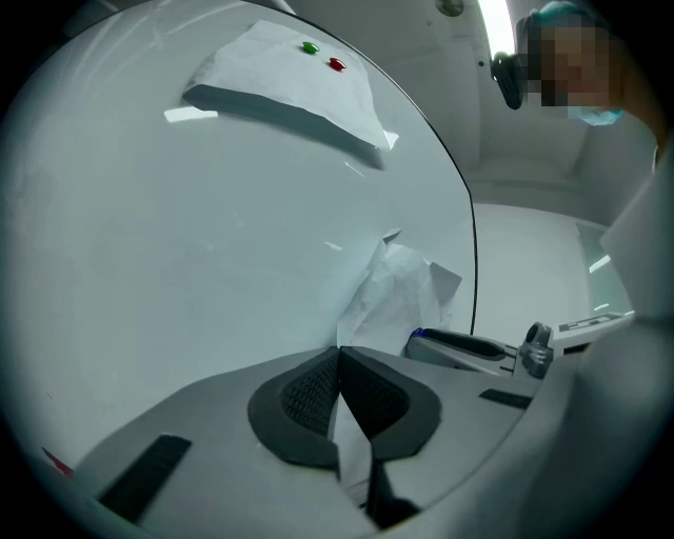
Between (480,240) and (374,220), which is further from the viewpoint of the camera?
(480,240)

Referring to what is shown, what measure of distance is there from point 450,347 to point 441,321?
0.100 m

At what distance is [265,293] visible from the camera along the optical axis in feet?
0.282

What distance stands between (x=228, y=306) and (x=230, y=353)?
26mm

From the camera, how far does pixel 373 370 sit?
7.3 cm

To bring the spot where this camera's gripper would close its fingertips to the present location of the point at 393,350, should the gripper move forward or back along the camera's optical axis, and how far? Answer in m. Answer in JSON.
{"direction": "forward", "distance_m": 0.031}

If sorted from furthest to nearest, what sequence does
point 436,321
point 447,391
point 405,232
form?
point 436,321, point 405,232, point 447,391

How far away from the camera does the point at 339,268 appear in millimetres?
115

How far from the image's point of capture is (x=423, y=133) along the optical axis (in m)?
0.273

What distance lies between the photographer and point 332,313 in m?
0.108

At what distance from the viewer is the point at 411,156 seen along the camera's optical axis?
0.206m

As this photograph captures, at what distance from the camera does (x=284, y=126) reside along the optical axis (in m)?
0.097

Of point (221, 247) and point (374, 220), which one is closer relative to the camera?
point (221, 247)

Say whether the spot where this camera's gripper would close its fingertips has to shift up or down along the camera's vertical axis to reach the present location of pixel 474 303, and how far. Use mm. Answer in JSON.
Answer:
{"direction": "down", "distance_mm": 43}

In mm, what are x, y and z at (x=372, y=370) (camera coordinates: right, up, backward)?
(17, -52, -73)

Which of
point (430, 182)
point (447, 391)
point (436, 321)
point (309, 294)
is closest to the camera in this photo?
point (447, 391)

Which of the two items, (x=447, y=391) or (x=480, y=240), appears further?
(x=480, y=240)

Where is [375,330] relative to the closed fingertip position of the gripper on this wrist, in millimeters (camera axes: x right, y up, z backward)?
(24, 1, -18)

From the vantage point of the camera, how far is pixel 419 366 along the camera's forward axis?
0.226 feet

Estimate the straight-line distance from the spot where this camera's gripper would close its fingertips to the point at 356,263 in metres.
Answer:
0.060

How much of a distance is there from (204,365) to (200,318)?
0.087 ft

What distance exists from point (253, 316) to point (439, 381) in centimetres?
9.7

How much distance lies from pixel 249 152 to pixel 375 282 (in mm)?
135

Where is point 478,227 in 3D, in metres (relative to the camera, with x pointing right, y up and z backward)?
(1.268, 0.372, -1.138)

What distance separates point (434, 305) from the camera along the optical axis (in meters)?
0.191

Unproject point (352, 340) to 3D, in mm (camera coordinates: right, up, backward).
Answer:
(11, -55, -114)

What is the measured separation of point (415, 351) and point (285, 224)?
0.164m
